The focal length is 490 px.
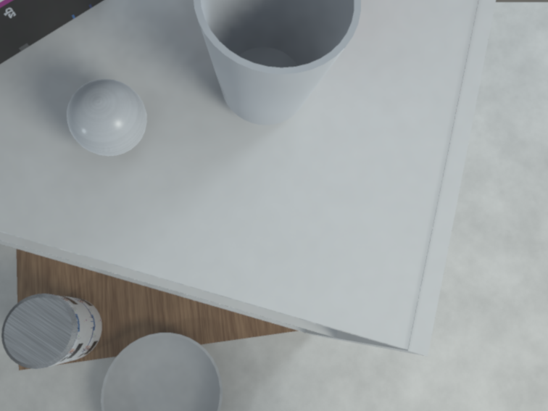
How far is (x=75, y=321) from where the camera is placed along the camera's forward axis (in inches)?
19.68

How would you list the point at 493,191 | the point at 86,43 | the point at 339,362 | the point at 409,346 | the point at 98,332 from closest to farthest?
the point at 409,346, the point at 86,43, the point at 98,332, the point at 339,362, the point at 493,191

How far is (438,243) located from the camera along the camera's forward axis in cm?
27.8

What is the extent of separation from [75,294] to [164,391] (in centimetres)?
16.3

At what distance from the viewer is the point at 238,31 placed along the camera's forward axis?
0.271m

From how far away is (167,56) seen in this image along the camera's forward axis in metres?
0.289

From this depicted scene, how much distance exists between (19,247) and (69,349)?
18.0 centimetres

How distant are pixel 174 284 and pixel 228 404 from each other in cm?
23.9

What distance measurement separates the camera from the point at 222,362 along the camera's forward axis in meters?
0.607

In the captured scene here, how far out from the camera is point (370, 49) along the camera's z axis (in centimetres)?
30.3

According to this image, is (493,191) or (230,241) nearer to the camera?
(230,241)

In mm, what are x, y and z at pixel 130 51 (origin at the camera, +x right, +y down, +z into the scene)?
(-85, -91, 288)

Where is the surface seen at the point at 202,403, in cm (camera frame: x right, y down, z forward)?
(-8.5, 23.6, 58.4)

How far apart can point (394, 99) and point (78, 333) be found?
1.301 feet

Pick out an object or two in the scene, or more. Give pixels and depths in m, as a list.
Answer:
- ball (106,117): 0.238 m
- bowl (162,382): 0.591 m
- cup (275,42): 0.287 m
- can (50,330): 0.493 m

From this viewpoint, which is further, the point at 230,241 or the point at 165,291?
the point at 165,291

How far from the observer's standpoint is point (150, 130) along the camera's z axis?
10.95 inches

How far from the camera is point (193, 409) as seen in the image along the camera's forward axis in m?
0.586
